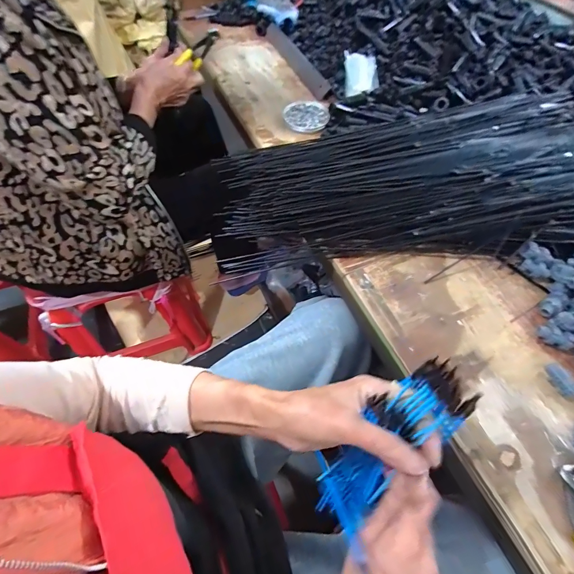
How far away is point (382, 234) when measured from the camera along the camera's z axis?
48.8 cm

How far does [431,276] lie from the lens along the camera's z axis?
48.3cm

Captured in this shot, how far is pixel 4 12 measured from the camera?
0.383 metres

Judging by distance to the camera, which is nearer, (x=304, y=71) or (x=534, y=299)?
(x=534, y=299)

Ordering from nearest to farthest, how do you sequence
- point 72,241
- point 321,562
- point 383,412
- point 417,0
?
point 383,412 → point 321,562 → point 72,241 → point 417,0

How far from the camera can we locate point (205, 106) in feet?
3.167

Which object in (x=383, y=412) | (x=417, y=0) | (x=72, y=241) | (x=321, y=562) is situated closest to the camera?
(x=383, y=412)

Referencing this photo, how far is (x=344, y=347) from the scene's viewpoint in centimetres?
48.8

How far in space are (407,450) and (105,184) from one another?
54.8cm

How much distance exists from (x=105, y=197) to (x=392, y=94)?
0.562 metres

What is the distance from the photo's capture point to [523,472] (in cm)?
35.2

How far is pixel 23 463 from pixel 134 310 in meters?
1.142

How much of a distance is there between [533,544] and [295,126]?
690mm

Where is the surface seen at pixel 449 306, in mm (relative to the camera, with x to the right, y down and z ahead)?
(222, 27, 458)

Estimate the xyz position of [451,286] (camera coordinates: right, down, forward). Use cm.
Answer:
(23.3, -0.1, 47.5)

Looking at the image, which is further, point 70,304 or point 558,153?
point 70,304

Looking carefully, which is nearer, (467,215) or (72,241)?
(467,215)

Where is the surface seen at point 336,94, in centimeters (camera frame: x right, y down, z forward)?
(10.4, -40.0, 70.0)

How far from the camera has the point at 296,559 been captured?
426 mm

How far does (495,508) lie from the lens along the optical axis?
1.121 ft

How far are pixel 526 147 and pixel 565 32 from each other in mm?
587

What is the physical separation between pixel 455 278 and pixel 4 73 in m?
0.631

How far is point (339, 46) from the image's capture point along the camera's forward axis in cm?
75.9
